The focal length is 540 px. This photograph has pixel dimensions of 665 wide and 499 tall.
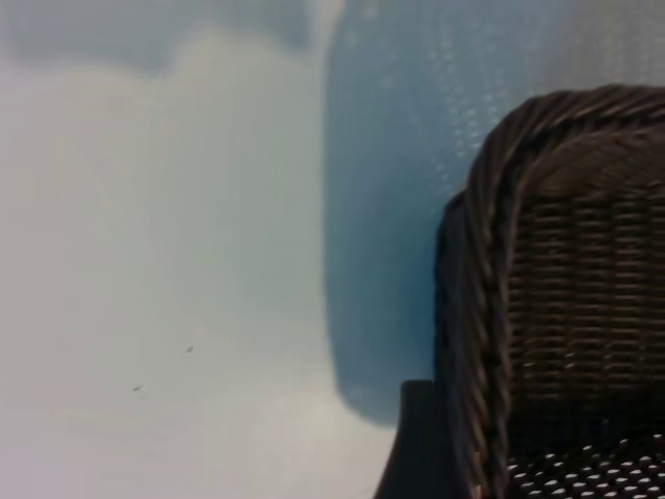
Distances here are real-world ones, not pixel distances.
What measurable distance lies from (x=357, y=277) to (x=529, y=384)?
10.0 centimetres

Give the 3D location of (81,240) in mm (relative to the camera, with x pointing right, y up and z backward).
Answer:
(-99, -2, -208)

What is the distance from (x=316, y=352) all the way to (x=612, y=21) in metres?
0.202

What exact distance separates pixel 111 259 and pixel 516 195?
152 mm

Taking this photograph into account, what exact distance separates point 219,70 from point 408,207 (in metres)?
0.098

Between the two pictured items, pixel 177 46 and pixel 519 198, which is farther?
pixel 177 46

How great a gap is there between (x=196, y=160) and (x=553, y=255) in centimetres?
16.4

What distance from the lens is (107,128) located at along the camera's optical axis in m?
0.206

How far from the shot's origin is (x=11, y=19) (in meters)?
0.193

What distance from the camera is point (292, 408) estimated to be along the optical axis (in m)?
0.239

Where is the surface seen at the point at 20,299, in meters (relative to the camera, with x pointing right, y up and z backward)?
(-0.121, -0.024, -0.205)

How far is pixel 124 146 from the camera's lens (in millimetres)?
208

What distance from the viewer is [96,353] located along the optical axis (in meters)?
0.215

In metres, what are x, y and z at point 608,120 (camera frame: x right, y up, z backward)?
(0.084, 0.036, -0.168)

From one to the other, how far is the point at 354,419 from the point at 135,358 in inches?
3.95

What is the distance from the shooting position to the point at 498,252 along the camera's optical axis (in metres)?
0.164

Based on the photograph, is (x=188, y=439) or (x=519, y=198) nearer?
(x=519, y=198)

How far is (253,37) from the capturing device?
0.215m

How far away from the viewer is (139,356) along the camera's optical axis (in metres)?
0.219

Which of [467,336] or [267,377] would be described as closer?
[467,336]

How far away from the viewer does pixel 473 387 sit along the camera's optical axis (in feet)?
0.549
